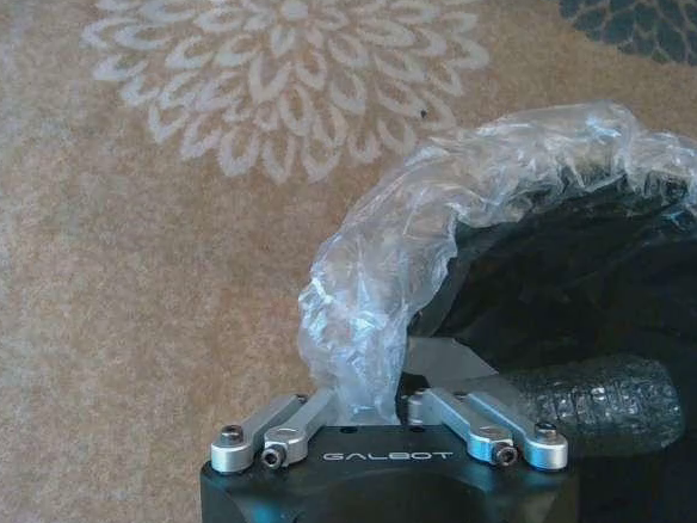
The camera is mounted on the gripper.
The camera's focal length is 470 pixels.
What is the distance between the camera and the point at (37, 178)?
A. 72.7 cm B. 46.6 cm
B
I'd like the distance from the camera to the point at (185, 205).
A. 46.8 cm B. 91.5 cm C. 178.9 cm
A
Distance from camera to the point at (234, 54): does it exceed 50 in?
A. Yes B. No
B
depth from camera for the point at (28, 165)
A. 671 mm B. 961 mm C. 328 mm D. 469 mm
D
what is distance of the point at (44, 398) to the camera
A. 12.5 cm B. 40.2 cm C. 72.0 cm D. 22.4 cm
B
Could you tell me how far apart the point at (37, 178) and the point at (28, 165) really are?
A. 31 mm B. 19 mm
B
